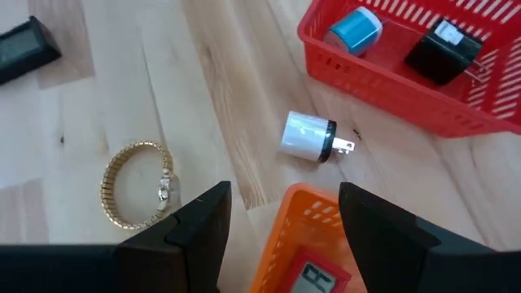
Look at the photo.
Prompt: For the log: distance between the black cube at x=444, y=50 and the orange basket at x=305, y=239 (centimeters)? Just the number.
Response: 17.2

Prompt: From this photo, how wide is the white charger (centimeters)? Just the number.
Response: 3.0

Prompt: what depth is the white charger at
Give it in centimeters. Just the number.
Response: 17.8

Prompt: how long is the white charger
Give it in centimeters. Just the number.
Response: 5.2

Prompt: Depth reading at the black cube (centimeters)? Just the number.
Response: 19.3

